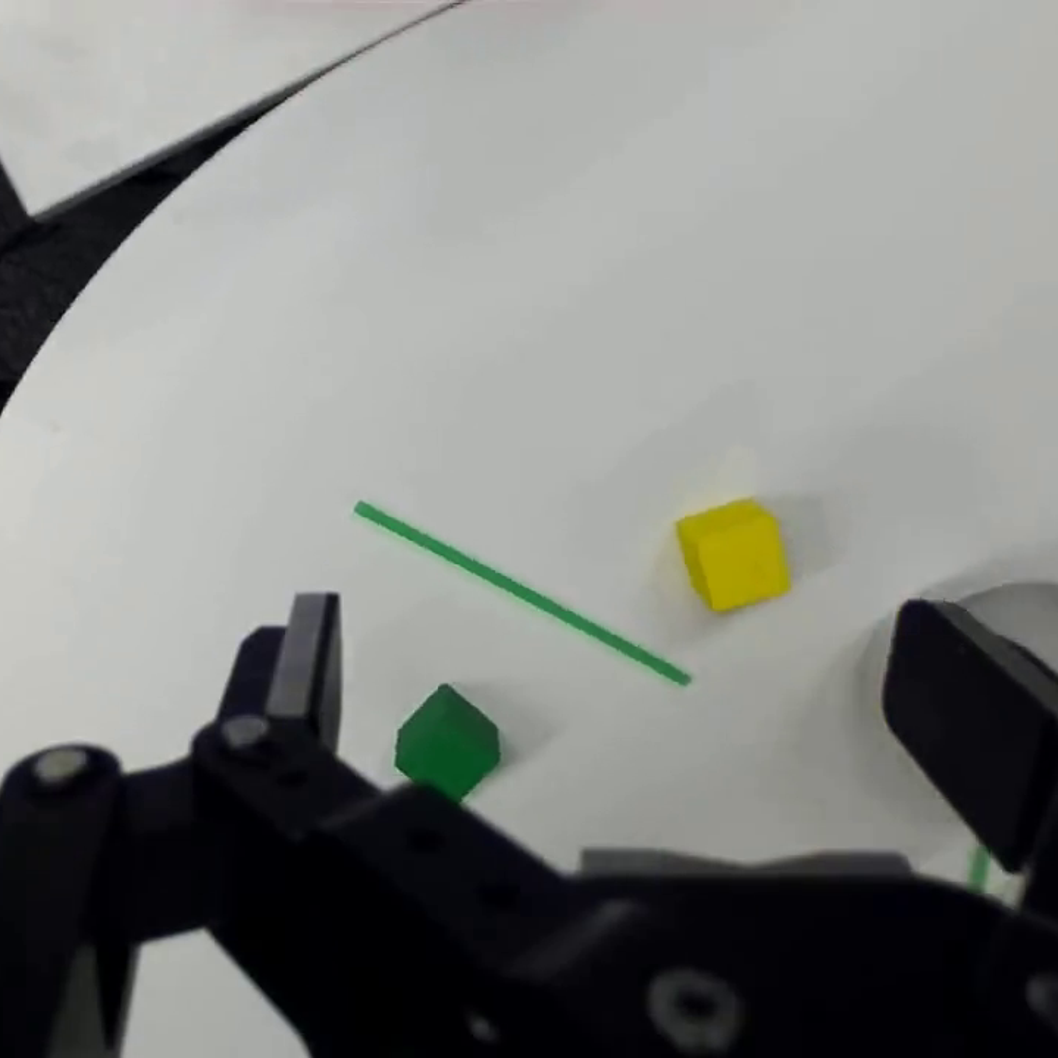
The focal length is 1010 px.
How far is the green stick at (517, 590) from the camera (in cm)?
67.3
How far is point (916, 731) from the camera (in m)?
0.157
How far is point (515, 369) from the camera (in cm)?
62.5
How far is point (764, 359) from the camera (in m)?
0.620
